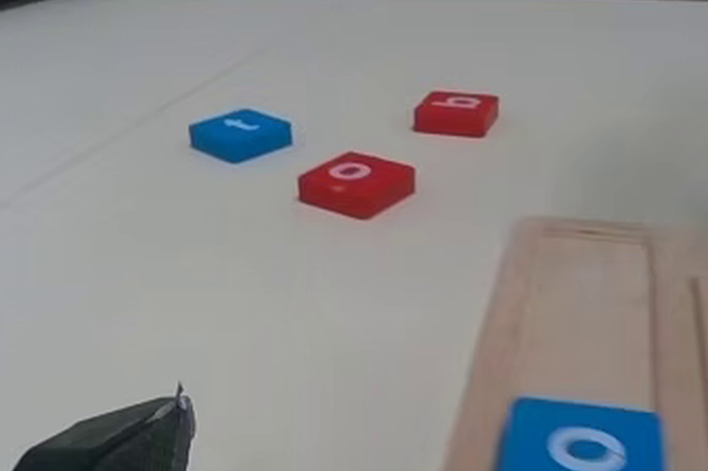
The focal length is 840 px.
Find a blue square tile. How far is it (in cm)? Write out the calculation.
Position in the image: (577, 455)
Opposite edges: (500, 444), (664, 467)
Apparent size = √((664 − 500)² + (467 − 444)²) = 166 px
True size ≈ 3.1 cm
Distance = focal length × true size ÷ apparent size = 840 × 3.1 ÷ 166 = 15.7 cm
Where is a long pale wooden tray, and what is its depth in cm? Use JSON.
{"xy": [608, 315], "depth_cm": 21.5}
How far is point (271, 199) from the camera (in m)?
0.29
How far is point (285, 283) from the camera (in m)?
0.24
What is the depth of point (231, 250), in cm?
26.1
